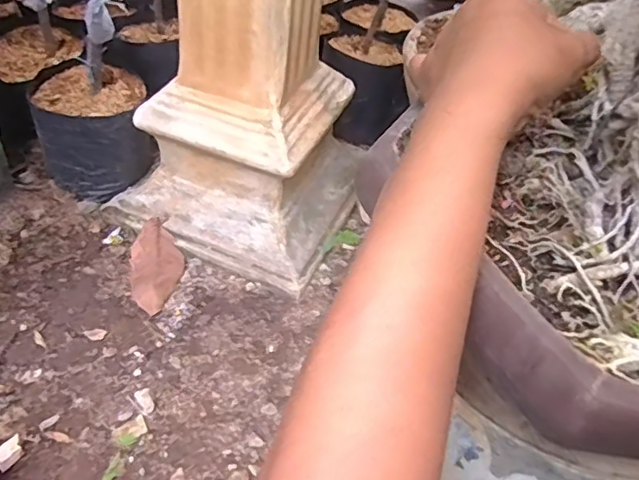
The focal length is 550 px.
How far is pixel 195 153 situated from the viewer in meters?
0.80

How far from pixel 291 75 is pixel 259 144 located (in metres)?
0.11

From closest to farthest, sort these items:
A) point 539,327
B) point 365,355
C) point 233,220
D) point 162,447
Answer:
point 365,355 → point 539,327 → point 162,447 → point 233,220

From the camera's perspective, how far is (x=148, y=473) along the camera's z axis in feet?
2.02

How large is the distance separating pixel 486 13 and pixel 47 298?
689mm

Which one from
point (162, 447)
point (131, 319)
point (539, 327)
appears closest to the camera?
point (539, 327)

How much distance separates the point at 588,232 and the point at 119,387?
1.889ft

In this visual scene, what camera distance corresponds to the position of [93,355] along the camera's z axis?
27.39 inches

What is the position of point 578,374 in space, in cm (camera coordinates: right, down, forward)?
(10.2, 5.3, 22.4)

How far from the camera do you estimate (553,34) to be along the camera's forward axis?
0.27m

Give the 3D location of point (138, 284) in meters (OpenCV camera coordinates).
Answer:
(-0.263, 0.064, 0.791)

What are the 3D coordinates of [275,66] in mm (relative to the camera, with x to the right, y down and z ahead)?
(-56, -219, 687)

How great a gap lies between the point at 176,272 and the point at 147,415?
219 mm

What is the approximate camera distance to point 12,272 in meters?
0.77

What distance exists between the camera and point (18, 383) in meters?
0.66

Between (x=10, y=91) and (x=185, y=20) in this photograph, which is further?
(x=10, y=91)

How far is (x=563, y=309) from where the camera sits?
25.6 cm

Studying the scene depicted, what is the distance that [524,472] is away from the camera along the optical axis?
1.063 ft

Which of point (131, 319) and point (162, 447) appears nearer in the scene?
point (162, 447)

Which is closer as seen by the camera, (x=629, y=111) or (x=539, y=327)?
(x=539, y=327)

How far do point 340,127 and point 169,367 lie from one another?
53.2 centimetres

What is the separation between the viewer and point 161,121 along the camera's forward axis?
75.6 cm

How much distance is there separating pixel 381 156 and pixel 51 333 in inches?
23.06
